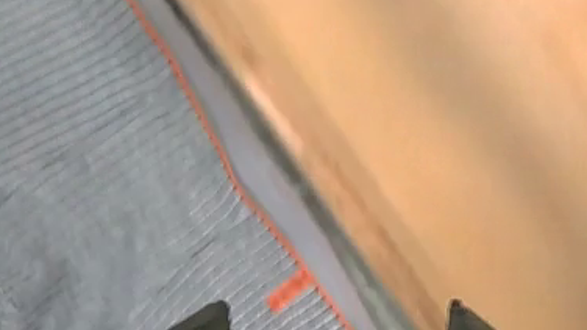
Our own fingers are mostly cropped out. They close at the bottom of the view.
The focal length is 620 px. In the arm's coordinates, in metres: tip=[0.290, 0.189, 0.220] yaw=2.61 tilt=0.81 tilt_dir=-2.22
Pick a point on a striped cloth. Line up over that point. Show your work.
Striped cloth: at (44, 207)
Spot straight below the gripper: (308, 249)
Offset right in the image ≈ -0.146 m
Offset up in the image ≈ 0.025 m
Image right, in the arm's axes = (cos(yaw), sin(yaw)) = (cos(2.61), sin(2.61)) = (-0.862, 0.507)
Image up, in the arm's axes = (-sin(yaw), cos(yaw)) = (-0.507, -0.862)
Move = offset right · image right + offset up · image up = -0.146 · (-0.862, 0.507) + 0.025 · (-0.507, -0.862) = (0.113, -0.096) m
Target = tip + move = (0.290, 0.189) + (0.113, -0.096) = (0.403, 0.093) m
Distance to move = √(0.113² + (-0.096)²) = 0.148 m
Lined up to begin with (within 0.02 m)? 0.148 ≥ 0.02, so no
